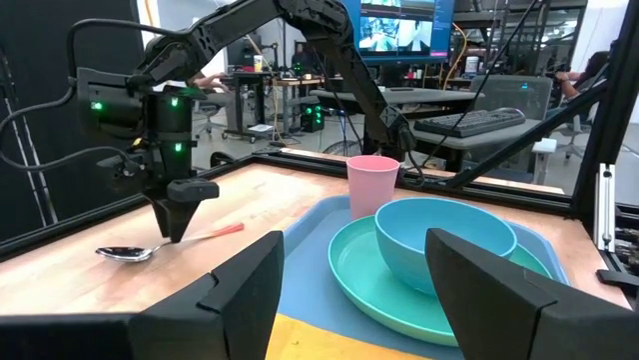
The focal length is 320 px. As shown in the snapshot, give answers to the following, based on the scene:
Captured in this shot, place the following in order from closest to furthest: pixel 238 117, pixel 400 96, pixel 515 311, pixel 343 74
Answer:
pixel 515 311 → pixel 343 74 → pixel 400 96 → pixel 238 117

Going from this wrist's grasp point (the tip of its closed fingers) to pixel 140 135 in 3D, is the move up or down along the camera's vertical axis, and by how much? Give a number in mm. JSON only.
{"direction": "up", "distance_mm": 80}

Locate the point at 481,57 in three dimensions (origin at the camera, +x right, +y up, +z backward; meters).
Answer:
(1.718, 1.359, -3.458)

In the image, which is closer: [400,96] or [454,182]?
[454,182]

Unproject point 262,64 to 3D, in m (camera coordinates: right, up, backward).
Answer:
(-0.893, 1.770, -4.794)

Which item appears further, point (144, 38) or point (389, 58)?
point (144, 38)

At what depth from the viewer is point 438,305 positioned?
0.346 metres

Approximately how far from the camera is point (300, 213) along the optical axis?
0.591 metres

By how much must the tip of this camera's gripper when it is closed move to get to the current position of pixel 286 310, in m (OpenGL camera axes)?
(-0.049, -0.118, -0.241)

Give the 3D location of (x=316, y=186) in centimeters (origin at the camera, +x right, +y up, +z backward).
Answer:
(-1.4, -0.6, -72.3)

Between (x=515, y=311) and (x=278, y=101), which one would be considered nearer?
(x=515, y=311)

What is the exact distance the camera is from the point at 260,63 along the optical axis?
4794mm

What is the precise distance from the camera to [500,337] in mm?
69

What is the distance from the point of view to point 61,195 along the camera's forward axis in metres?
2.040

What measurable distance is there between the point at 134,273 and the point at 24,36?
2050mm

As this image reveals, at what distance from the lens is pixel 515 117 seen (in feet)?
3.778

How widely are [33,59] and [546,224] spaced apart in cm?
241.3

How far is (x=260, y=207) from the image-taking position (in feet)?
2.002

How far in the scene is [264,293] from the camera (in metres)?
0.083

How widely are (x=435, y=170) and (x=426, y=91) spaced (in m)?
0.769

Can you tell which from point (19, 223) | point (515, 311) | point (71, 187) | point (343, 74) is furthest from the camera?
point (71, 187)

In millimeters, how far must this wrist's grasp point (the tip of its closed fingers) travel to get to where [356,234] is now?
359

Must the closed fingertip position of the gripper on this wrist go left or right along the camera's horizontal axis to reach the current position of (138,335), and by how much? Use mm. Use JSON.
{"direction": "left", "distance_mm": 32}

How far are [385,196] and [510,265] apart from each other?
1.414 ft

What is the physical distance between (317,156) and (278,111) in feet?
14.809

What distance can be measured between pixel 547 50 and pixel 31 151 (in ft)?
17.814

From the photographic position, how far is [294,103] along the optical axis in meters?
5.333
